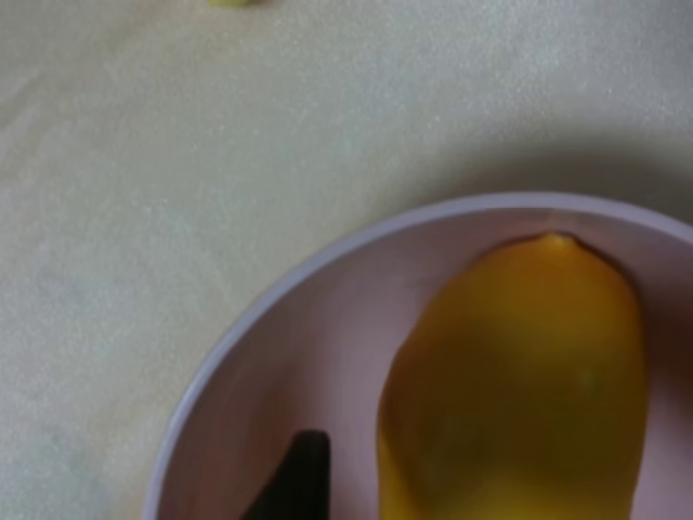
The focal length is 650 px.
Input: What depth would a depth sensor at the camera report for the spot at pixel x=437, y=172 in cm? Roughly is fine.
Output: 20
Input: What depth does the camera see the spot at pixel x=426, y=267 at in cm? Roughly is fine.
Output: 17
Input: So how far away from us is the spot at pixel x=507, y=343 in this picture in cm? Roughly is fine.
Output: 14
